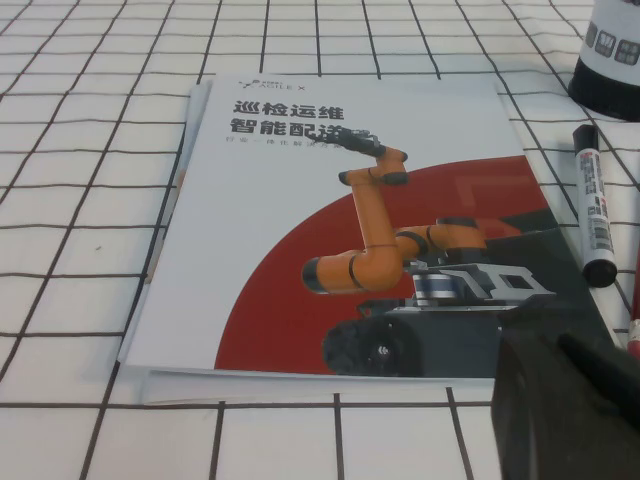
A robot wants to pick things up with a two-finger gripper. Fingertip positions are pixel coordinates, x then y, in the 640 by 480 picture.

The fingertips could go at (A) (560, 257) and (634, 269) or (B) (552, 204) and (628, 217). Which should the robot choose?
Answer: B

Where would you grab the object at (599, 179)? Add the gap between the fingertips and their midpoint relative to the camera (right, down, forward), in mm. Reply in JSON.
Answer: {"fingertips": [[556, 191], [621, 200]], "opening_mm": 36, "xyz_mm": [161, -30, 357]}

